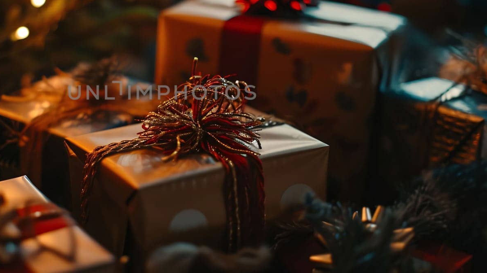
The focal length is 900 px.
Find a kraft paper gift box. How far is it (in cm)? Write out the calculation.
Location: (293, 67)
Opposite edges: (163, 11), (375, 102)
Apparent span = sqrt((375 - 163)**2 + (102 - 11)**2) = 231 px
Actual span ~ 26.4 cm
Distance from the camera = focal length * actual span / apparent span = 900 * 26.4 / 231 = 102.9 cm
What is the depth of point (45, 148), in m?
0.989
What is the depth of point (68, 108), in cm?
102.1
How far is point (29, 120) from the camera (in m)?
0.999
